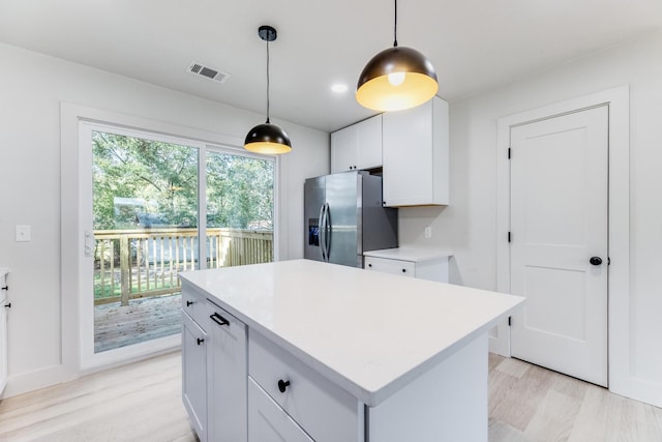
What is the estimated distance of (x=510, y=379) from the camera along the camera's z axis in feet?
7.47

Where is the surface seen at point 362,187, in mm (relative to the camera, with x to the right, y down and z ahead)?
(335, -351, 3074)

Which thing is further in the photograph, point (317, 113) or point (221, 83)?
point (317, 113)

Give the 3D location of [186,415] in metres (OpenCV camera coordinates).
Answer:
(-0.93, 1.26, 1.87)

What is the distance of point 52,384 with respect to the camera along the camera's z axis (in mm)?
2199

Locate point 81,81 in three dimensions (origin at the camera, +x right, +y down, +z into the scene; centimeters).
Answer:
(-201, -112, 233)

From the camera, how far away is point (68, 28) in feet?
6.21

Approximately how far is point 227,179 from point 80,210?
1.31 metres

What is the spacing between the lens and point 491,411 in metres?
1.90

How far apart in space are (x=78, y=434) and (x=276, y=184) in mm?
2647

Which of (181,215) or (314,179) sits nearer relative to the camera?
(181,215)

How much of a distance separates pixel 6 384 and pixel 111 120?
208cm

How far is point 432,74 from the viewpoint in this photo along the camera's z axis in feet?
3.57

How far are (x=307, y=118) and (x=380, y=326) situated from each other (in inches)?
121

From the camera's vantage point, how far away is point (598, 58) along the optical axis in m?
2.15

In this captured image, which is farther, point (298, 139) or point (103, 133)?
point (298, 139)

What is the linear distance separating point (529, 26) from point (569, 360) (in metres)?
2.48

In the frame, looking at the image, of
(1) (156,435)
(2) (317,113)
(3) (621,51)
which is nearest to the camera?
(1) (156,435)

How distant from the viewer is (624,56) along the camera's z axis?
2.05 metres

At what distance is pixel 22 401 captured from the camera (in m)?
2.02

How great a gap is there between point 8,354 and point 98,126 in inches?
71.7

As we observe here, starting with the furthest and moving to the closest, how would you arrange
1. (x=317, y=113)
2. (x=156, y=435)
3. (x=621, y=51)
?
(x=317, y=113) > (x=621, y=51) > (x=156, y=435)

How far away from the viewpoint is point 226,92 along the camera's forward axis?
111 inches
